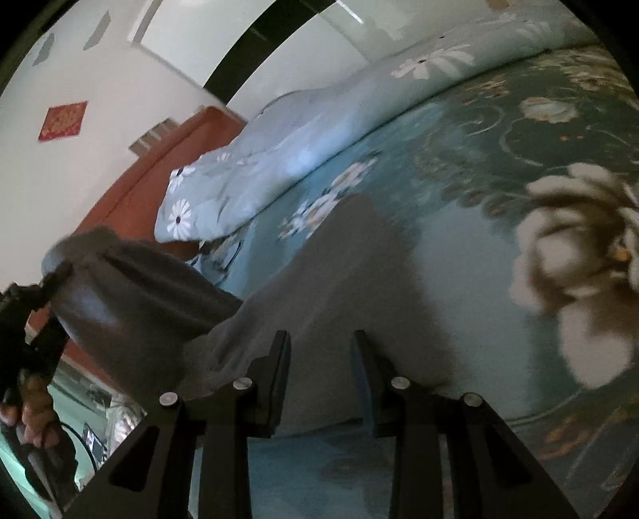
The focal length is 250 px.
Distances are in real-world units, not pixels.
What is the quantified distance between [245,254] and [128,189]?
89.9 cm

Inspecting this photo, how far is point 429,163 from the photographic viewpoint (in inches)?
9.42

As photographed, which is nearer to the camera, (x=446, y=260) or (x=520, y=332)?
(x=520, y=332)

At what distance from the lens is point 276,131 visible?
93.5cm

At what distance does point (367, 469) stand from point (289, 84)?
6.370ft

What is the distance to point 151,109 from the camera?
1115 mm

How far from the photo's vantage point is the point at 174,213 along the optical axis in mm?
816

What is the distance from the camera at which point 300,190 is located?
1.751 feet

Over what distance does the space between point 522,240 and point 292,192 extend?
0.516 meters

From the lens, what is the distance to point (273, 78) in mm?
1330

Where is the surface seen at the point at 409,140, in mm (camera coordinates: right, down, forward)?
(134, -195, 302)

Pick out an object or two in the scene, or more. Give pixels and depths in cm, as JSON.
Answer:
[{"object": "teal floral blanket", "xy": [499, 248], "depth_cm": 13.0}, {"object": "pale blue daisy-print quilt", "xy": [280, 160], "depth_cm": 62.6}]

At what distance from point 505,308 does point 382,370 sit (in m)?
0.087

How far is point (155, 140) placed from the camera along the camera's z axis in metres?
1.124

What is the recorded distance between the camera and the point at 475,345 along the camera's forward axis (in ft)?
0.371

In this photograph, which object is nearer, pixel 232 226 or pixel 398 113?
pixel 398 113

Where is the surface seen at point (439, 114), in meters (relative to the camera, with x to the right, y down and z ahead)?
(0.187, -0.245, 0.283)

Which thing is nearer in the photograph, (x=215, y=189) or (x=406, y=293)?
(x=406, y=293)
